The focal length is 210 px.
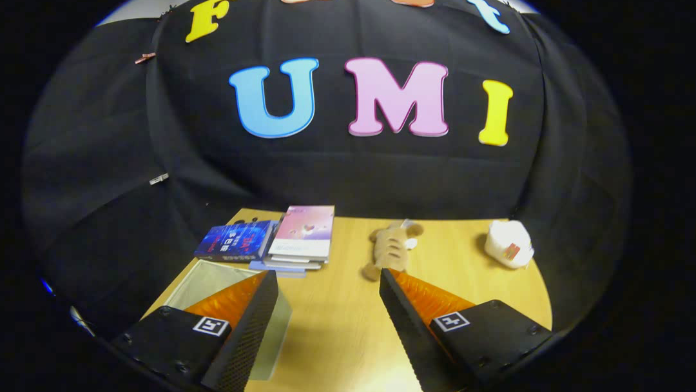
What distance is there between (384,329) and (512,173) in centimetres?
88.5

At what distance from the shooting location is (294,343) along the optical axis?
355 millimetres

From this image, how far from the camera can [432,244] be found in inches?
25.68

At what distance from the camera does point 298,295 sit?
0.493 m

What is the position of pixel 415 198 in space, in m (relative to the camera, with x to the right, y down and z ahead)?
(0.272, 0.014, 0.824)

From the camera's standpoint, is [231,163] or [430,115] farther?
[231,163]

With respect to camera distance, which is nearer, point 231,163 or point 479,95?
point 479,95

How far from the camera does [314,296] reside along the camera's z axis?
0.493 m

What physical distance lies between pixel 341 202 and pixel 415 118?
466 mm

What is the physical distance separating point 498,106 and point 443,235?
631 mm

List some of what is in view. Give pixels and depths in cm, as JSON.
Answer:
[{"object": "dark blue book", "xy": [236, 241], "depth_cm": 59.2}, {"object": "small tan plush toy", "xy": [392, 248], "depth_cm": 56.3}, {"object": "wooden bench", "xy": [337, 331], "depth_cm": 39.2}]

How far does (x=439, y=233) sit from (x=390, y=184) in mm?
285

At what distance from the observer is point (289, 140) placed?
2.424ft

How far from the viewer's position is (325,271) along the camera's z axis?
0.576 m

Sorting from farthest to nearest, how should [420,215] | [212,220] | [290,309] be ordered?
[212,220], [420,215], [290,309]

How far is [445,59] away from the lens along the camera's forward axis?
54.9 cm

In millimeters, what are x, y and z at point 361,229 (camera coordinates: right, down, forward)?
(48, 138, 743)

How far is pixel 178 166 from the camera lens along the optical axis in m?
0.805
